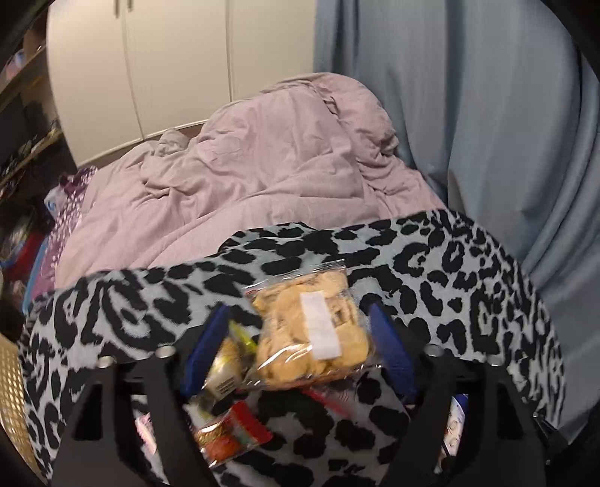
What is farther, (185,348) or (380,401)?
(380,401)

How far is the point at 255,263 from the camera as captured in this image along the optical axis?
20.3cm

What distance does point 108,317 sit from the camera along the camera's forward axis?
0.151 meters

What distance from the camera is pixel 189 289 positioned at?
180 millimetres

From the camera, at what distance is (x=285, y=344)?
0.390 ft

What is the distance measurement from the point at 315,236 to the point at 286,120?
19.41 inches

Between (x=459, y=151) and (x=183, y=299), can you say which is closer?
(x=183, y=299)

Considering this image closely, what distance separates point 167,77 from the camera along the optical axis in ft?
2.182

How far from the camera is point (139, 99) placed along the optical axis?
0.679 m

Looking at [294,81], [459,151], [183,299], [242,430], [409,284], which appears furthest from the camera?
[294,81]

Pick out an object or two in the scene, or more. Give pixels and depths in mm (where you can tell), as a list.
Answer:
- blue-grey curtain [487,111]
- small red packet [232,438]: 108 mm
- crumpled pink duvet [243,169]: 580 mm
- yellowish pack [224,360]: 128 mm
- leopard-print blanket [469,269]: 211 mm

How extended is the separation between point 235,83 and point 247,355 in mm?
1065

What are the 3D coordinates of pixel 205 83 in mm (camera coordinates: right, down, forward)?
(-402, -703, 760)

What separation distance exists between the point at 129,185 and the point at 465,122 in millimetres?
897

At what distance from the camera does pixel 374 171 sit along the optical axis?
2.210 ft

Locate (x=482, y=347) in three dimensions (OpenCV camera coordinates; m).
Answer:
(0.178, 0.099, 0.153)

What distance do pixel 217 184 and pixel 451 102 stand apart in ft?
2.006

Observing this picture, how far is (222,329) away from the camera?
9.9 cm
